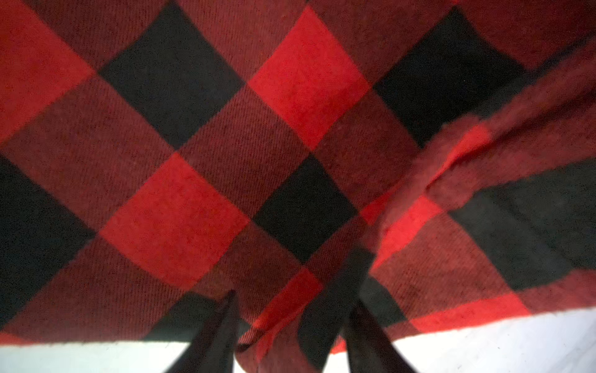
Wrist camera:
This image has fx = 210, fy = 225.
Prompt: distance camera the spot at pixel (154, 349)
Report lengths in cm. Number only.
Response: 12.2

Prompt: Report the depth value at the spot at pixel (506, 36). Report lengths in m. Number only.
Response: 0.096

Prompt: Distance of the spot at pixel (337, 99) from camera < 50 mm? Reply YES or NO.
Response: NO

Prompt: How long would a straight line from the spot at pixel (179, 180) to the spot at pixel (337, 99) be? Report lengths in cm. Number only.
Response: 8.2

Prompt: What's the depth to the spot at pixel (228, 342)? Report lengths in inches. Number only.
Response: 3.2

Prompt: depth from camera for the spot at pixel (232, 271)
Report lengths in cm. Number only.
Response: 10.3

